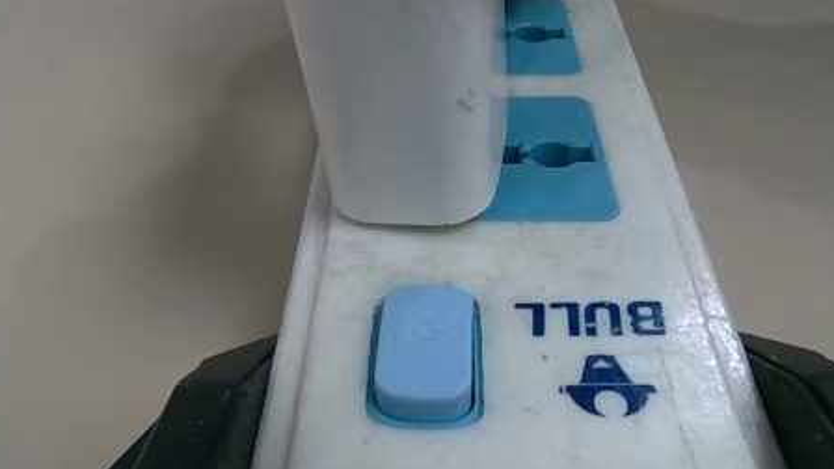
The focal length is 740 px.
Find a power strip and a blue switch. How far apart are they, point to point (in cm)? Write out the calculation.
Power strip: pixel (520, 406), depth ≈ 8.0 cm
Blue switch: pixel (427, 356), depth ≈ 8.2 cm
Gap in the image plane ≈ 1.1 cm
Depth gap = 8.2 - 8.0 = 0.2 cm
Total distance = √(gap in the image plane² + depth gap²) = √(1.1² + 0.2²) = 1.1 cm
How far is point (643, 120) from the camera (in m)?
0.120
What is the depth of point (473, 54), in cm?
8.4
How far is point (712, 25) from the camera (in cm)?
20.0
